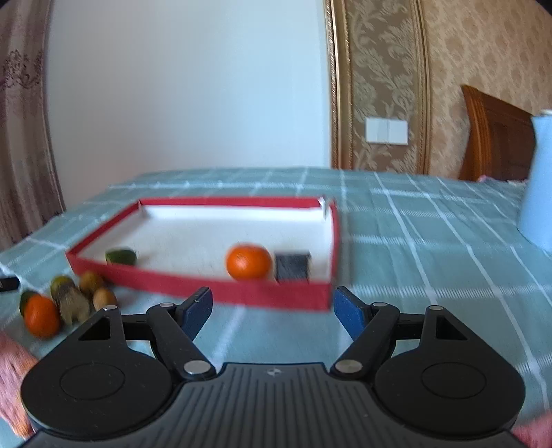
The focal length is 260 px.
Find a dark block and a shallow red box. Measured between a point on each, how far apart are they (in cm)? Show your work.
Dark block: pixel (292, 265), depth: about 22.6 cm
Shallow red box: pixel (221, 288), depth: about 21.4 cm
Gap across the image: about 6.4 cm
Depth gap = 22.6 - 21.4 = 1.2 cm
Distance = sqrt(gap across the image^2 + depth gap^2) = sqrt(6.4^2 + 1.2^2) = 6.5 cm
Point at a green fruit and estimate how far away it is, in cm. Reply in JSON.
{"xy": [120, 257], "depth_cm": 26.0}
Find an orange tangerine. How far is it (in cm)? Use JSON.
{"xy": [248, 261], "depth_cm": 23.4}
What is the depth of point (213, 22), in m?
0.71
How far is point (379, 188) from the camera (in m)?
0.51
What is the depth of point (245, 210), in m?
0.38
